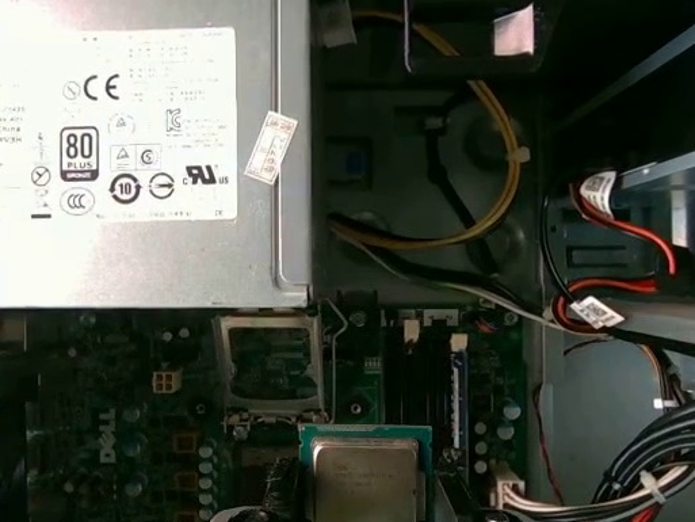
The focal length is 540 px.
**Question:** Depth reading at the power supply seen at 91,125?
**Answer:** roughly 0.118 m

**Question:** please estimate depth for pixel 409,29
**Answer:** roughly 0.121 m

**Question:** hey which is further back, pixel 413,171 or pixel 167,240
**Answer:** pixel 413,171

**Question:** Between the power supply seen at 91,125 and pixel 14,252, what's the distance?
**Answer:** roughly 0.034 m

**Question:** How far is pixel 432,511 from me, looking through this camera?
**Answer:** roughly 0.142 m

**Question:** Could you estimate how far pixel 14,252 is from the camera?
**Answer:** roughly 0.118 m

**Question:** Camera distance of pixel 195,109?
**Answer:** roughly 0.118 m

